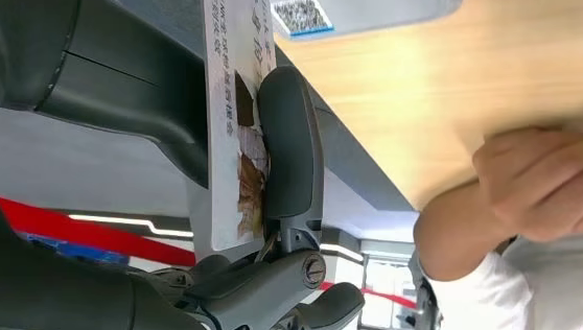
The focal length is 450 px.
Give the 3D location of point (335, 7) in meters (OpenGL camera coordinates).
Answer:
(0.018, 0.066, -0.193)

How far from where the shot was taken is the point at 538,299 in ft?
2.515

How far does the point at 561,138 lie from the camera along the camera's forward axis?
0.344 m

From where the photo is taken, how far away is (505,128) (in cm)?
37.2

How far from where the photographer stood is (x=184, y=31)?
176.0 cm

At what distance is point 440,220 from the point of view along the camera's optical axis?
56.6 cm

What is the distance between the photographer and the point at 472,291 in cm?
65.9

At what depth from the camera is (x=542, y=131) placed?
14.10 inches

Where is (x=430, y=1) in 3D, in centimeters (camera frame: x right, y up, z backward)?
(5.4, 6.4, -18.1)

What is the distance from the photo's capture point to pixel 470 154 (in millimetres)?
433

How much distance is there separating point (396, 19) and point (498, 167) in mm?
226

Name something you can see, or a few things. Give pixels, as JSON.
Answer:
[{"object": "ID card", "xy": [235, 90]}]
